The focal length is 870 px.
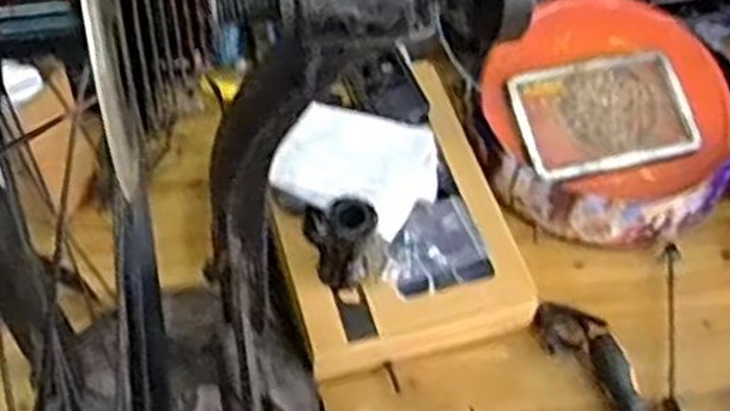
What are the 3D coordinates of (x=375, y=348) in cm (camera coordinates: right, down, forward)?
(0.9, 12.9, 78.9)

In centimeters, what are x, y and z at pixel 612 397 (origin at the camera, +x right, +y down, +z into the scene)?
(23.5, 18.2, 83.2)

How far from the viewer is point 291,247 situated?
0.84m

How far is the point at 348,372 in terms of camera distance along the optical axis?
2.563 feet

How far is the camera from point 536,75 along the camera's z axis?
942 mm

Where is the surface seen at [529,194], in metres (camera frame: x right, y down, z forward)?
(0.170, -0.011, 0.900)

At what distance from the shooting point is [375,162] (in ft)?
2.79

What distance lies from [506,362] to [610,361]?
0.10m

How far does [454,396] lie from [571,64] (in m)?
0.39

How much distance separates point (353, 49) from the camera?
1.245 ft

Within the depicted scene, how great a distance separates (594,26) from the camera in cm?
95.4

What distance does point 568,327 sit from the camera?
2.828 ft

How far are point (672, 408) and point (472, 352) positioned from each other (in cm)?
19.5

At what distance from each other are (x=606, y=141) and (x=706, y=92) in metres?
0.14

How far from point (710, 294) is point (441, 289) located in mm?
301

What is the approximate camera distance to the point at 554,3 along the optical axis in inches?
37.06

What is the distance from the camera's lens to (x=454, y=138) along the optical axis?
0.93 metres

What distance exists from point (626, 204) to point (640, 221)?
0.078ft
